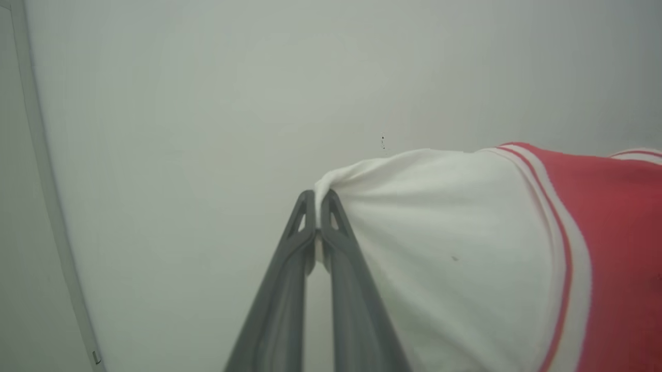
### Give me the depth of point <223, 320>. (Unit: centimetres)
About 60.3 centimetres.

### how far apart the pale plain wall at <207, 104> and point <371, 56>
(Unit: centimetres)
It's about 40.0 centimetres.

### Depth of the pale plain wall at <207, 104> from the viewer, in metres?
Somewhere near 0.588 metres.

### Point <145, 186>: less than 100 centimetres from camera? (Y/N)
Y

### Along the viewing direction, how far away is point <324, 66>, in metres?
It's about 0.596 metres away.

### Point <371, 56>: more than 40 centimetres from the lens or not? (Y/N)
Y

